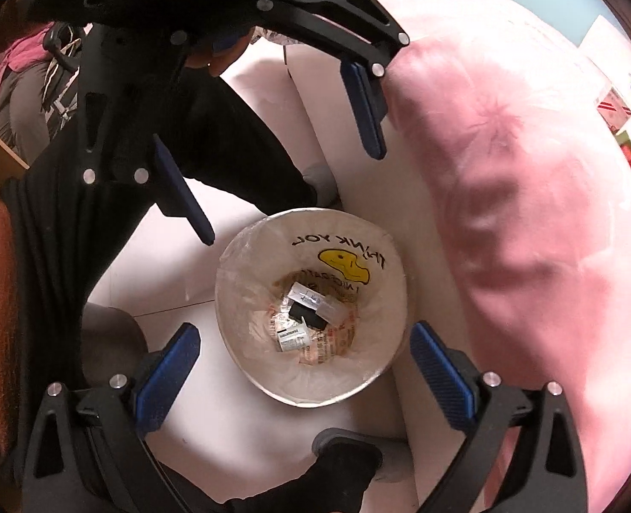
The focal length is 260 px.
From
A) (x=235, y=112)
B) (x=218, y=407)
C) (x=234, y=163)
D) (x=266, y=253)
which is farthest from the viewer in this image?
(x=218, y=407)

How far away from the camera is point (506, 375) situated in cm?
8.9

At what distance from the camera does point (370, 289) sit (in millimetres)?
424

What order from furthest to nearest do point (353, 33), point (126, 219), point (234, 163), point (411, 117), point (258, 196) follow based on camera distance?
point (258, 196), point (234, 163), point (126, 219), point (411, 117), point (353, 33)

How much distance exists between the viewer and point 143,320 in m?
0.574

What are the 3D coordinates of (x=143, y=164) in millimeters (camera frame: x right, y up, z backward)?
(-73, 39, -88)

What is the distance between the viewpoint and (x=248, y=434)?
0.494 meters

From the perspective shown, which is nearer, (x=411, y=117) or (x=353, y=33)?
(x=353, y=33)

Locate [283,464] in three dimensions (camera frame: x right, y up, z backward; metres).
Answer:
(-0.069, -0.493, -0.469)

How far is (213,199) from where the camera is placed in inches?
26.88

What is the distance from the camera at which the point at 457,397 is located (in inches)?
2.64

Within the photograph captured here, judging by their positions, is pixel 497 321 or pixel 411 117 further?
pixel 411 117

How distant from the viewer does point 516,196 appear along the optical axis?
85 mm

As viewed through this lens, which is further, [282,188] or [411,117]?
[282,188]

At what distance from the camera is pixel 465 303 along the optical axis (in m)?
0.123

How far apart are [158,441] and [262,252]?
1.987ft

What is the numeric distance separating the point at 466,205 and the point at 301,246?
1.125 feet

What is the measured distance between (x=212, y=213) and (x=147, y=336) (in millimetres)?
380

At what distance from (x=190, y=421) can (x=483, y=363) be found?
0.654 meters

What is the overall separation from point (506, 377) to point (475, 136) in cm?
11.4

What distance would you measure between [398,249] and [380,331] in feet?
0.389

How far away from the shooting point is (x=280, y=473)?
46.0 centimetres

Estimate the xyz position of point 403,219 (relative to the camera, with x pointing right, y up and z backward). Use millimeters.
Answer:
(114, 47, -321)
